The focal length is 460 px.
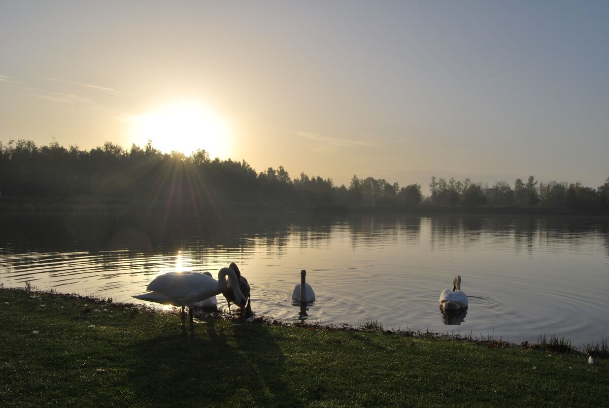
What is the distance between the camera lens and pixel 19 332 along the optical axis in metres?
9.91

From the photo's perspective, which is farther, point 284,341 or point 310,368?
point 284,341

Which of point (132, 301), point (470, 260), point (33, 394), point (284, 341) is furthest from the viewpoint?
point (470, 260)

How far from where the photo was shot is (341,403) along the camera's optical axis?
6840 mm

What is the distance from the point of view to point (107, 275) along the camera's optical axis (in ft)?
72.6

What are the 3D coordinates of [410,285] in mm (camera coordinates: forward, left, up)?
(21609, -5015, -3872)

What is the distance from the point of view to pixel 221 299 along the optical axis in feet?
57.0

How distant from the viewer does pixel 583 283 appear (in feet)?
75.8

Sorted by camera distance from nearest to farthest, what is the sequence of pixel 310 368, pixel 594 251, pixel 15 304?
pixel 310 368
pixel 15 304
pixel 594 251

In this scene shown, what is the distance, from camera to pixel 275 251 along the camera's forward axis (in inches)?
1352

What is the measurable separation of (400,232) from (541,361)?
4932cm

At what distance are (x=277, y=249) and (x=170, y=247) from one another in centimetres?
830

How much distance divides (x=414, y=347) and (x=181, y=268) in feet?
58.4

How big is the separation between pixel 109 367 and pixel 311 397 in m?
3.76

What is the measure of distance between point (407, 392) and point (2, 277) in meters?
20.6

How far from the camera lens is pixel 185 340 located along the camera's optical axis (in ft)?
33.8

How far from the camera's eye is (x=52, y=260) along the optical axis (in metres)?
26.3

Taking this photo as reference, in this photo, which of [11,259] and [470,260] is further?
[470,260]

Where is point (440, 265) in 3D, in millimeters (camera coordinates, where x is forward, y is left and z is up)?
(28766, -8564, -3906)

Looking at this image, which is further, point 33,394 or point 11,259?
point 11,259

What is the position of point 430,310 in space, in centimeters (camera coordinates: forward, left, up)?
(1692, -468, -394)

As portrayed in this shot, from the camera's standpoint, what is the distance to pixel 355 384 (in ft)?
24.7

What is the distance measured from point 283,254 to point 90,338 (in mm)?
23283
